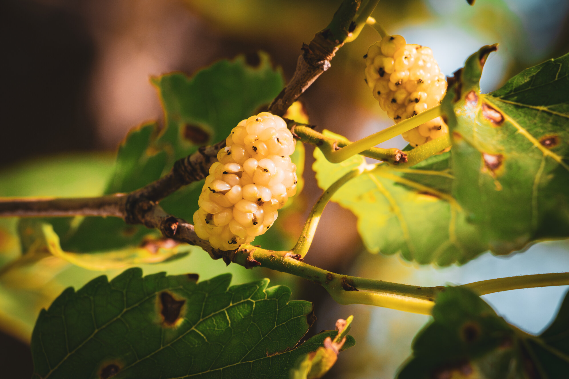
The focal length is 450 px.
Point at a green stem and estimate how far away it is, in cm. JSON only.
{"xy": [342, 283], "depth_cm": 6.7}
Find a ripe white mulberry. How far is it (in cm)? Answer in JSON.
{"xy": [247, 182], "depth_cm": 6.6}
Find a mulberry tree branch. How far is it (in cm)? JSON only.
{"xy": [341, 142], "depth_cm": 7.5}
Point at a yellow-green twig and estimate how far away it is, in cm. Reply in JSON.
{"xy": [382, 135], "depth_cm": 7.0}
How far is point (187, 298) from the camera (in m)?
0.078
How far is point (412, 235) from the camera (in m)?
0.110
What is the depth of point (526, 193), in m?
0.058
